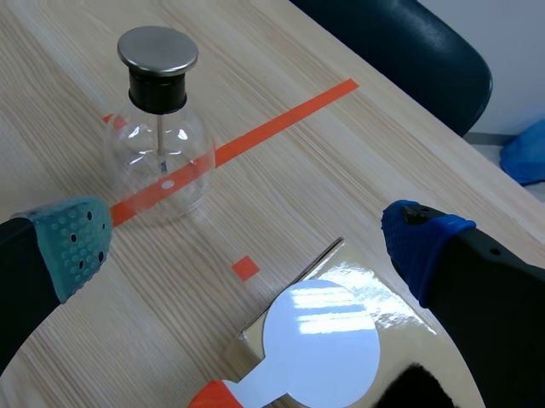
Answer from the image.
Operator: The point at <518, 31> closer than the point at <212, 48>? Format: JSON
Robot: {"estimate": false}
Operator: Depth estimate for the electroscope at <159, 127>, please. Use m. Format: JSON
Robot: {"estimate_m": 0.245}
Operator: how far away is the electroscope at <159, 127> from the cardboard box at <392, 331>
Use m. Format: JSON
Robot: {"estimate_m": 0.211}
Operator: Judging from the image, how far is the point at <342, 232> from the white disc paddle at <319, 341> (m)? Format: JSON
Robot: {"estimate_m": 0.182}
